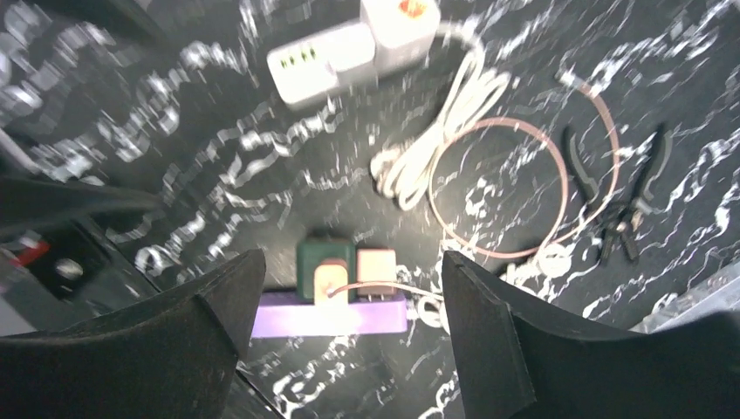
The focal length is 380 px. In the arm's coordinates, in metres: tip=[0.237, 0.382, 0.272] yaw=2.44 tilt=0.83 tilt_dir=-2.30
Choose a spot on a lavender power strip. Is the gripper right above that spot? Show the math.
Lavender power strip: at (289, 318)
Going straight down, the gripper lands at: (354, 218)
Gap right in the image: about -0.064 m
Gap up in the image: about -0.093 m
Image right, in the arm's axes = (cos(yaw), sin(yaw)) = (cos(2.44), sin(2.44)) = (-0.764, 0.645)
Image up, in the arm's axes = (-sin(yaw), cos(yaw)) = (-0.645, -0.764)
Move = gap right * image right + gap up * image up = -0.064 * (-0.764, 0.645) + (-0.093) * (-0.645, -0.764) = (0.109, 0.030) m
Target = tip + move = (0.237, 0.382) + (0.109, 0.030) = (0.346, 0.412) m
Length of the move = sqrt(0.109^2 + 0.030^2) = 0.113 m
Lined up (within 0.02 m)? 0.113 >= 0.02, so no
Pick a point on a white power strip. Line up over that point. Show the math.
White power strip: at (368, 47)
Going straight down, the gripper lands at: (354, 218)
Gap right in the image: about 0.015 m
Gap up in the image: about 0.158 m
Image right, in the arm's axes = (cos(yaw), sin(yaw)) = (cos(2.44), sin(2.44)) = (-0.764, 0.645)
Image up, in the arm's axes = (-sin(yaw), cos(yaw)) = (-0.645, -0.764)
Move = gap right * image right + gap up * image up = 0.015 * (-0.764, 0.645) + 0.158 * (-0.645, -0.764) = (-0.113, -0.111) m
Target = tip + move = (0.237, 0.382) + (-0.113, -0.111) = (0.124, 0.271) m
Length of the move = sqrt((-0.113)^2 + (-0.111)^2) = 0.158 m
Lined up already (within 0.02 m)? 0.158 >= 0.02, so no
